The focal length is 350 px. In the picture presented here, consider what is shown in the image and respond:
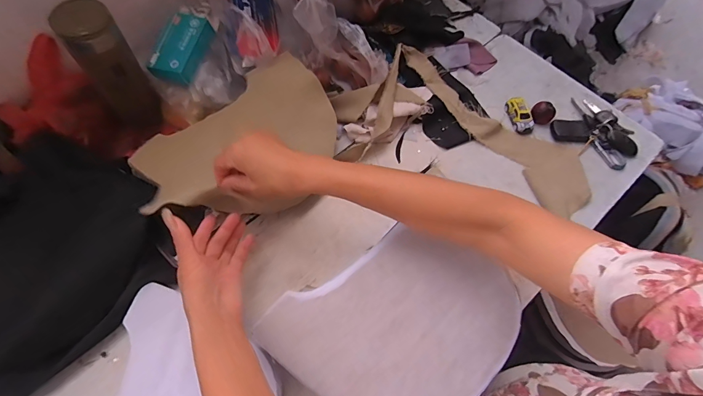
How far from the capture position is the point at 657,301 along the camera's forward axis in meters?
0.219

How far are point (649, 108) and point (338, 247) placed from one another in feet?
3.485

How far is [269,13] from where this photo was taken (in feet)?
1.895

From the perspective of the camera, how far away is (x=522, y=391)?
44.8cm

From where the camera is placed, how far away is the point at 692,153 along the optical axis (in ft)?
3.173

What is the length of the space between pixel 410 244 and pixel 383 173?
0.092 m

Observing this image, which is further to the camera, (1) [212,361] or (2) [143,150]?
(2) [143,150]

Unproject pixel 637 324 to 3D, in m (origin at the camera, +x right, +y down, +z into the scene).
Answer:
(0.190, 0.084, 0.227)

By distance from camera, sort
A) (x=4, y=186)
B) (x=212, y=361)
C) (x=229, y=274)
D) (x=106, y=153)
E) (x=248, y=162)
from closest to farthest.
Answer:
1. (x=212, y=361)
2. (x=248, y=162)
3. (x=229, y=274)
4. (x=4, y=186)
5. (x=106, y=153)

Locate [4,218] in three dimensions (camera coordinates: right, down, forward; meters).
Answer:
(-0.430, 0.025, 0.439)

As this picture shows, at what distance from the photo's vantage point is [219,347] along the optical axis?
32.3 cm

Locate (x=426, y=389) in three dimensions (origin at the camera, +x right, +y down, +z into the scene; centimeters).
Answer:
(7.7, 19.4, 35.0)

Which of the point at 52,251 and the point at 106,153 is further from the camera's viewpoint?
the point at 106,153

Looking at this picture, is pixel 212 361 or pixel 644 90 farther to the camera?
pixel 644 90

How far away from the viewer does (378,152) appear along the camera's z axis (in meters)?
0.552

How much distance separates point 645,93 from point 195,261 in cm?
130.1

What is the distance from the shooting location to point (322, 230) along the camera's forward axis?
508 millimetres

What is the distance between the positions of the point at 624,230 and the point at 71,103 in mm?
1156

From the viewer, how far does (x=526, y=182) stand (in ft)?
1.731

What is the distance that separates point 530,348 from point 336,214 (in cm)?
35.1

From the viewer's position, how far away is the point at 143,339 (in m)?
0.405

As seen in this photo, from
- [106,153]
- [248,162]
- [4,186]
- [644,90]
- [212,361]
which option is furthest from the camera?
[644,90]

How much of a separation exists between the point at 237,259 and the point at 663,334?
1.299ft
